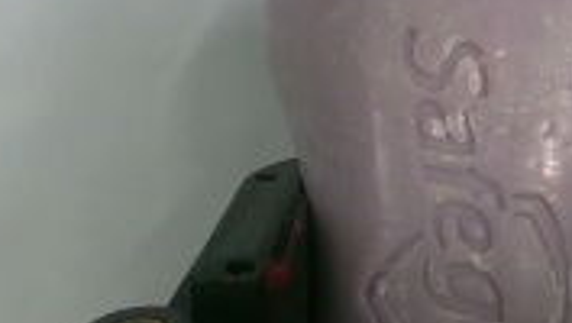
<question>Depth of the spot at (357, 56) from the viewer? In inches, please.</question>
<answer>About 2.8 in</answer>
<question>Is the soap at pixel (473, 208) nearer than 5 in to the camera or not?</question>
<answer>Yep</answer>
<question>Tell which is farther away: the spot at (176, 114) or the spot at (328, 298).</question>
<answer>The spot at (176, 114)</answer>
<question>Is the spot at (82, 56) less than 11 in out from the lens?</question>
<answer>Yep</answer>
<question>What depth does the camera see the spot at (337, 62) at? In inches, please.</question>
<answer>About 2.8 in</answer>
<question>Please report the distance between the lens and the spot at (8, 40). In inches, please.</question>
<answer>About 5.6 in</answer>
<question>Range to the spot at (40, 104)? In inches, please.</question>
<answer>About 5.7 in</answer>
